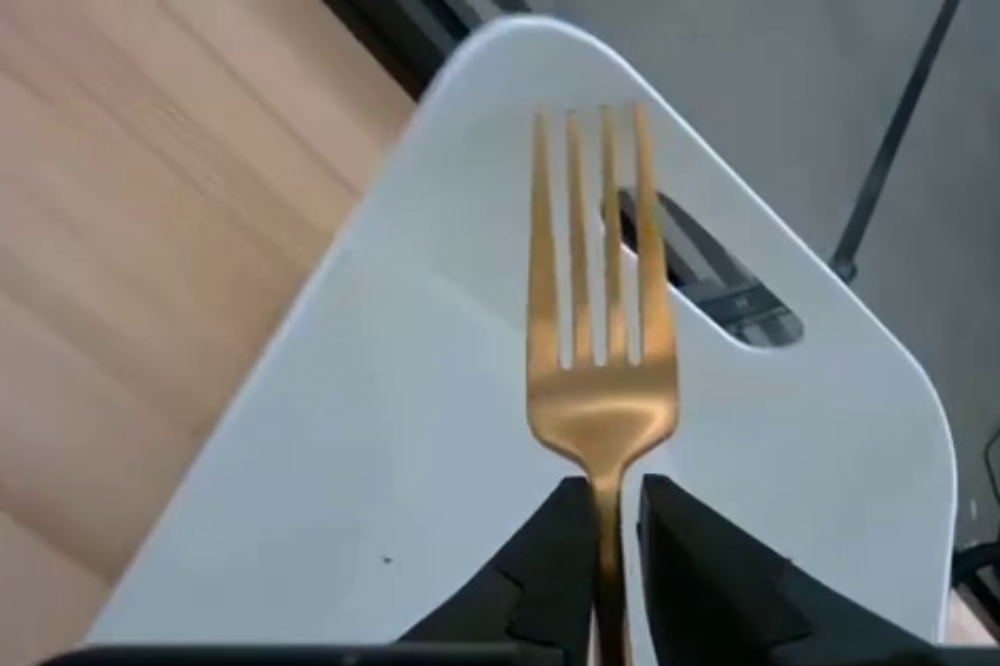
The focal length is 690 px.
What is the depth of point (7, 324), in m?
0.12
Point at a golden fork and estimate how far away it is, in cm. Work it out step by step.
Location: (601, 404)
Opposite edges: (533, 433), (671, 433)
Span in pixels = 671 - 533 = 138 px
Physical span ≈ 2.2 cm
Distance = focal length × physical span / span in pixels = 690 × 2.2 / 138 = 11.0 cm
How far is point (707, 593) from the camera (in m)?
0.07
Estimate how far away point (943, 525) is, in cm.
14.6
